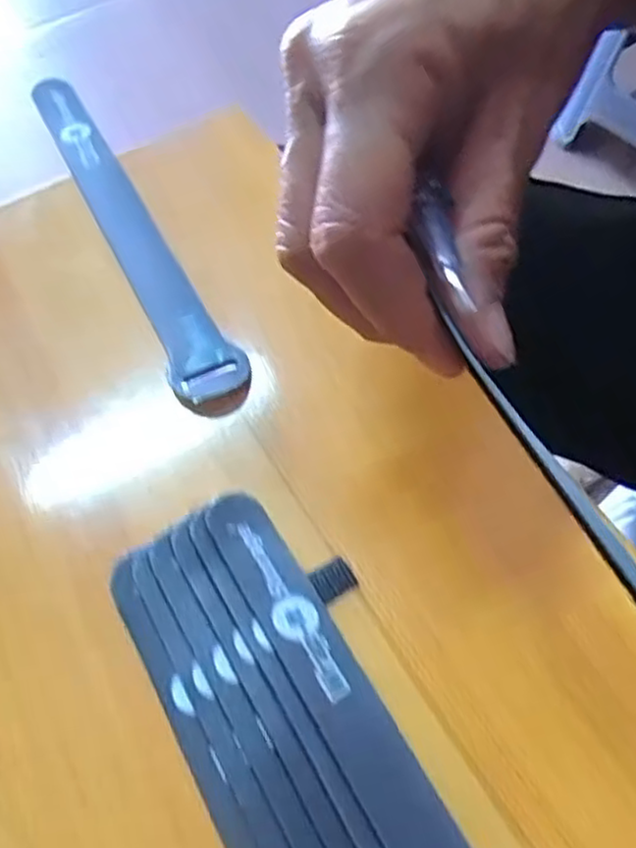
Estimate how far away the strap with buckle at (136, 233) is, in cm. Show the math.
Endpoints: (31, 91), (230, 397)
Actual span ≈ 14.3 cm
Span in the image = √((230 - 31)² + (397 - 91)²) = 365 px
Focal length ≈ 730 px
Depth = focal length · actual span / span in the image = 730 · 14.3 / 365 = 28.6 cm
